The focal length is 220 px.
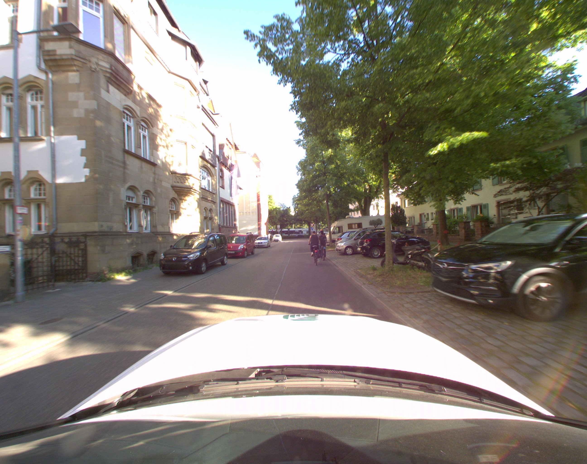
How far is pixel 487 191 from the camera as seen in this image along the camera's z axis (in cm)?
1899

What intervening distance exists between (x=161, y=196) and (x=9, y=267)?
6838 mm

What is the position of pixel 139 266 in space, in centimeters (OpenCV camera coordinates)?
(-737, 165, 1023)

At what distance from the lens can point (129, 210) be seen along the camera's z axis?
1024cm

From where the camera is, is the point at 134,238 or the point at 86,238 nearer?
the point at 86,238

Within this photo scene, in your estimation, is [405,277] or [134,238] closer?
[405,277]

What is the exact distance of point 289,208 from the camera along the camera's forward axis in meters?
69.5

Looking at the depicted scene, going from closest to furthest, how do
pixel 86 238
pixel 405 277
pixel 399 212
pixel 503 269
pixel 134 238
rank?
pixel 503 269, pixel 405 277, pixel 86 238, pixel 134 238, pixel 399 212

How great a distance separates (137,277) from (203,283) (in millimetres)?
3470

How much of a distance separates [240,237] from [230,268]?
8.71m

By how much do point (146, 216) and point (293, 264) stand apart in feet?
26.4

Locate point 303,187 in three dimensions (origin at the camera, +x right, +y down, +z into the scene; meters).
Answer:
(0.53, -3.73, 19.07)

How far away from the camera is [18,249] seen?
5.73 metres

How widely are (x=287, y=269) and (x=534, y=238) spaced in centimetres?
759

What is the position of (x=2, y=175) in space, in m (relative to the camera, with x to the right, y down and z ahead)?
(-11.21, -2.06, 8.35)

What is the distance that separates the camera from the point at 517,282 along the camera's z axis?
3440 millimetres

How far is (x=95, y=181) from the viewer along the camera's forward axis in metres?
8.28

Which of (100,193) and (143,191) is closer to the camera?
(100,193)

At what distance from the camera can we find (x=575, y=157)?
12.8 m

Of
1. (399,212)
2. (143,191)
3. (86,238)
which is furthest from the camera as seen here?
(399,212)

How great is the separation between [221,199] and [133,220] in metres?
12.0

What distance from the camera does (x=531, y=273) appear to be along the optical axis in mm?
3643

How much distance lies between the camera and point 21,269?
5726mm
